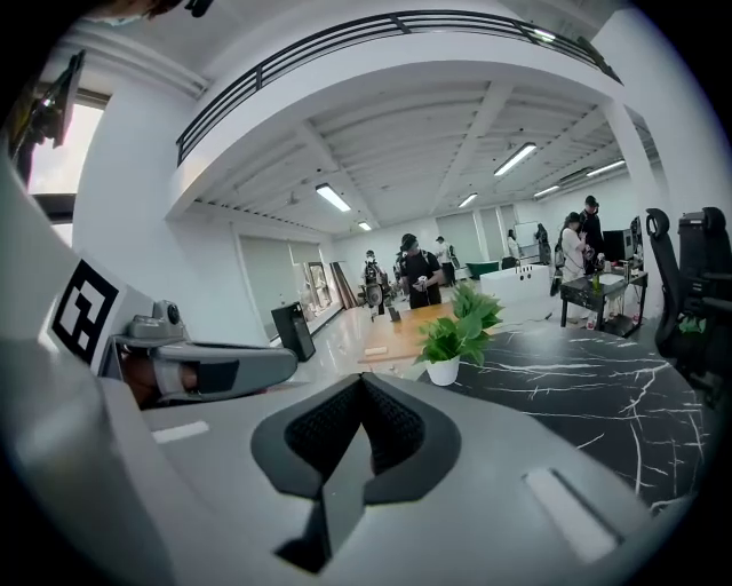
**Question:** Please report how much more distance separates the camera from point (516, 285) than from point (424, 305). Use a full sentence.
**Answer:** With point (424, 305) set to zero depth, point (516, 285) sits at 39.5 in.

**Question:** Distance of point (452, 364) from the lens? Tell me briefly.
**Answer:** The distance from the camera to point (452, 364) is 16.1 in.

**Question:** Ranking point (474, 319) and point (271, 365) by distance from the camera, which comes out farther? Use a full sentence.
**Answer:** Between point (474, 319) and point (271, 365), the more distant from the lens is point (474, 319).

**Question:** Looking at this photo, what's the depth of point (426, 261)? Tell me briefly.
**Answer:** Along the camera's viewing axis, point (426, 261) is 78.0 in out.

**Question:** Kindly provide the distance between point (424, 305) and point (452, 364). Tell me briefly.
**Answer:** Straight-line distance, point (424, 305) to point (452, 364): 68.7 in.

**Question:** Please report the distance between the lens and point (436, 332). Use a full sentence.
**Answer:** The distance from the camera to point (436, 332) comes out to 17.7 in.

